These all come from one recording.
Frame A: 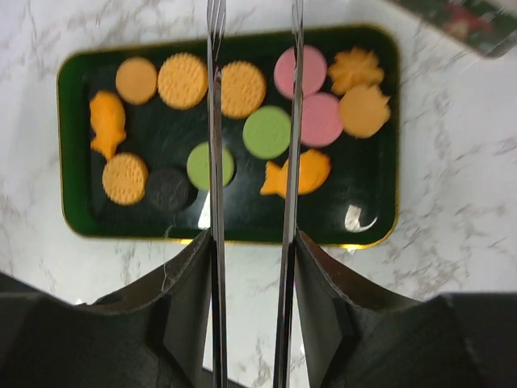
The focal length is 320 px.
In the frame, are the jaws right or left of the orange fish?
right
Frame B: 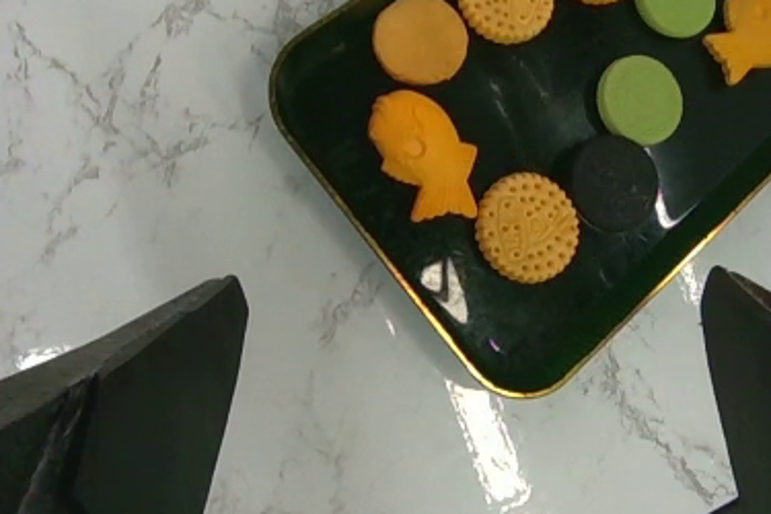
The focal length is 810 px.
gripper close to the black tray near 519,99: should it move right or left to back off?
left
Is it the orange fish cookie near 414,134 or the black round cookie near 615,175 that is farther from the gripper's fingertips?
the black round cookie
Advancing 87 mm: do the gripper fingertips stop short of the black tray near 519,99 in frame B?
yes
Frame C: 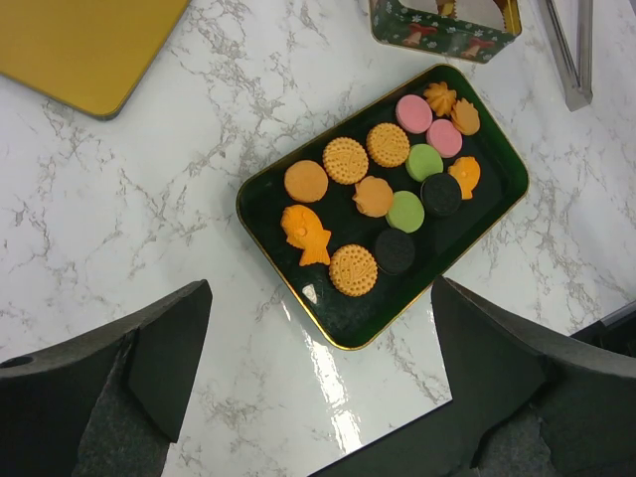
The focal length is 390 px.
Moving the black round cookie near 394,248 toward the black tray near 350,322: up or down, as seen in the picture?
down
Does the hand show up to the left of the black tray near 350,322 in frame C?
yes
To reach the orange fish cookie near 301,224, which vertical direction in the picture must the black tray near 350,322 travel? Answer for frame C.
up
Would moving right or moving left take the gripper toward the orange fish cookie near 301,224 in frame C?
left
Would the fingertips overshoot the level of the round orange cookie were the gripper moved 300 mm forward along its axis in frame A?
yes
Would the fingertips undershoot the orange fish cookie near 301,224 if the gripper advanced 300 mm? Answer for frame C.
no
